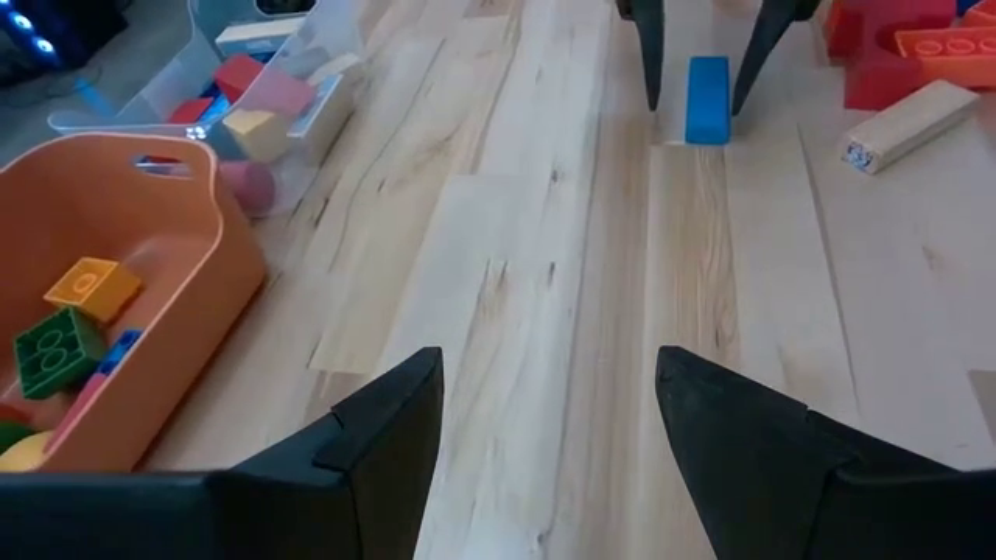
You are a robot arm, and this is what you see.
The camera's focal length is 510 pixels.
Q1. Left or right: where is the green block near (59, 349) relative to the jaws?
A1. Pretty sure it's left.

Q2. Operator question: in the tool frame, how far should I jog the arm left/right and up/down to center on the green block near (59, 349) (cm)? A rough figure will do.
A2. You'd move 25 centimetres to the left and 7 centimetres down.

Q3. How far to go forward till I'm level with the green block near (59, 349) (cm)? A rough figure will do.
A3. The green block near (59, 349) is 14 centimetres ahead.

